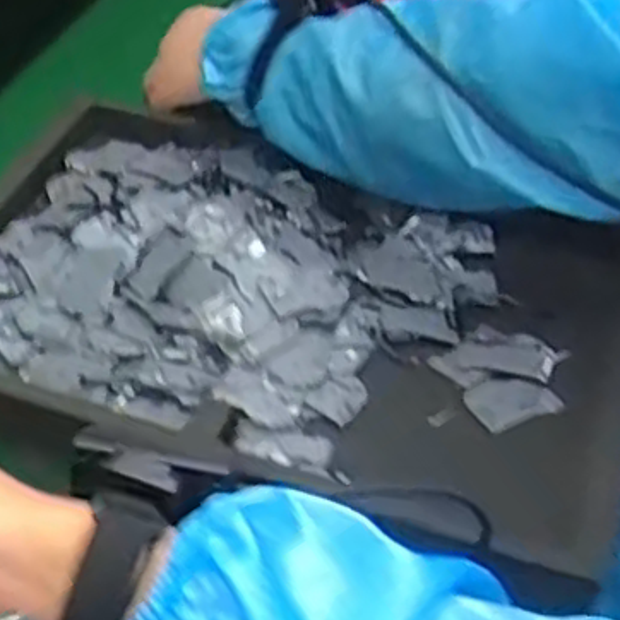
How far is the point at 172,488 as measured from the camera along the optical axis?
1.278 feet

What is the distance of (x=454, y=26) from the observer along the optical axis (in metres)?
0.570

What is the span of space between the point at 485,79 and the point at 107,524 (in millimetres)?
318

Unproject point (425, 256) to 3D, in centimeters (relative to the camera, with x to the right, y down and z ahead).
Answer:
(7.4, -3.4, 68.0)

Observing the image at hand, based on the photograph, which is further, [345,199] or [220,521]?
[345,199]

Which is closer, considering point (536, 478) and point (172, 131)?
point (536, 478)

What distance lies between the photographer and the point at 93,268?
0.623 meters

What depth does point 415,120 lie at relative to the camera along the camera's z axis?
593 millimetres

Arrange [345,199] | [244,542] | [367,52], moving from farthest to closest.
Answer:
[345,199] > [367,52] > [244,542]

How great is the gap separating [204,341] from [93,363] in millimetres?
67

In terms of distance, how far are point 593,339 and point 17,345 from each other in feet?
1.112

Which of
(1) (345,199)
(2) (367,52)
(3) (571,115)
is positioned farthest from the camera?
(1) (345,199)

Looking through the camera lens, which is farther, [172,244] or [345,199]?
[345,199]

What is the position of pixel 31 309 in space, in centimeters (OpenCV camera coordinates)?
(-16.8, -0.1, 60.0)

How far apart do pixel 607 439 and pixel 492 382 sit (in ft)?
0.229

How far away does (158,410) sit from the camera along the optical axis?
56.5 cm

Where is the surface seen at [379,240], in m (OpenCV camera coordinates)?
(0.045, -0.045, 0.689)

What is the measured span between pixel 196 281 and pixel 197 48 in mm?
189

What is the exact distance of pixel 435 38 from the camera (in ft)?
1.891

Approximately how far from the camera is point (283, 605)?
0.351 meters

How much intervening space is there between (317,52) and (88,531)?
1.167 feet

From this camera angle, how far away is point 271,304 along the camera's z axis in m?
0.616

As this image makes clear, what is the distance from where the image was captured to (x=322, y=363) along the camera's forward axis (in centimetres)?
59.9
